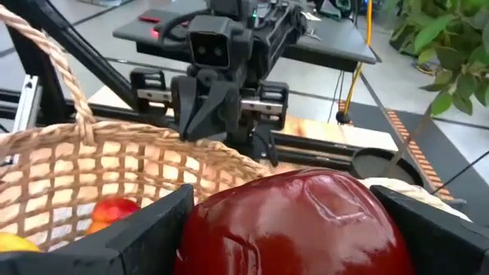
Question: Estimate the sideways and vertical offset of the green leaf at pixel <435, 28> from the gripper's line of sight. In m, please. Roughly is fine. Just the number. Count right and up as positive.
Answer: +0.18, +0.08

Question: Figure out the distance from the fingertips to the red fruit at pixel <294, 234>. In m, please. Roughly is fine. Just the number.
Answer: 0.04

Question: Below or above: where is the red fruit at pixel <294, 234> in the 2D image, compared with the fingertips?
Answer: below

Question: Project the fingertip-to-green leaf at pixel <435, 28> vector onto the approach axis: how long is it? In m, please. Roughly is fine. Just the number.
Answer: 0.23

